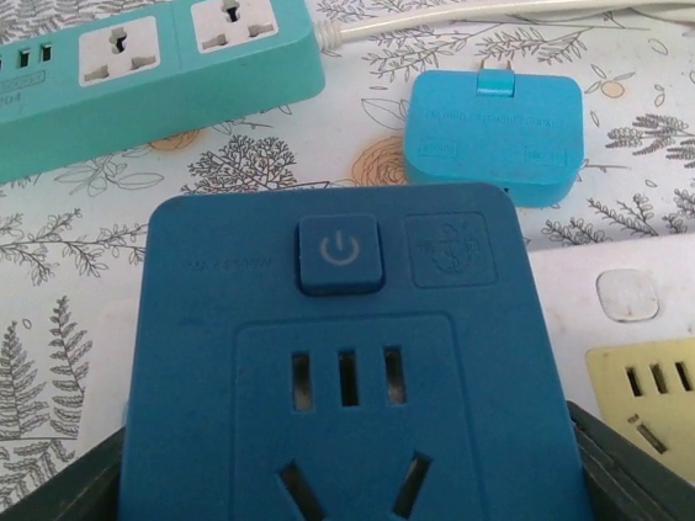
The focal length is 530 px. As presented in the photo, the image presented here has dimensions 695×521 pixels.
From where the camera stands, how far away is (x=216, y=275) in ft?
0.28

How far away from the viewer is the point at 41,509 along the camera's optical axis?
0.07 m

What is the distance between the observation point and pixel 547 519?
0.235 ft

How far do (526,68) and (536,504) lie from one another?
203 millimetres

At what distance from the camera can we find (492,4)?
22.6 cm

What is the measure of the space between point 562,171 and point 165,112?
0.16m

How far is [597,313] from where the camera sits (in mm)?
145

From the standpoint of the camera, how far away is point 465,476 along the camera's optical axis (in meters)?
0.07

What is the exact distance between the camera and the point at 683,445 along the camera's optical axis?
0.417 feet

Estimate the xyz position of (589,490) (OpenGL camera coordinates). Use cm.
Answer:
(3.4, -3.3, -7.5)

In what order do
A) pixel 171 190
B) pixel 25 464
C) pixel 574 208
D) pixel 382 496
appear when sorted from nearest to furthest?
pixel 382 496
pixel 25 464
pixel 574 208
pixel 171 190

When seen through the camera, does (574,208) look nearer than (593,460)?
No

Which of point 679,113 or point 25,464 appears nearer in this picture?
point 25,464

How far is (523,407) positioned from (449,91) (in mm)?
157

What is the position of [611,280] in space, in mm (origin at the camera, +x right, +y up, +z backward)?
(75, -6, -149)

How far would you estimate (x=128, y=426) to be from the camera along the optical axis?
7.5cm

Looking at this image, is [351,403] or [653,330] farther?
[653,330]

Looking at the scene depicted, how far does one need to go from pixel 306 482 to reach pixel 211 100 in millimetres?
186

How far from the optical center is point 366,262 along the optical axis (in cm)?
8.2

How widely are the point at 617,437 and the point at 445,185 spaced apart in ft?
0.16

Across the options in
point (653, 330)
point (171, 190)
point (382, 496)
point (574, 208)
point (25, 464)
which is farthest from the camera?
point (171, 190)

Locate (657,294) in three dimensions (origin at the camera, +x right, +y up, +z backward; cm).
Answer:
(8.6, -1.0, -14.6)

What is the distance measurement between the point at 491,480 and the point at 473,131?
14.9cm
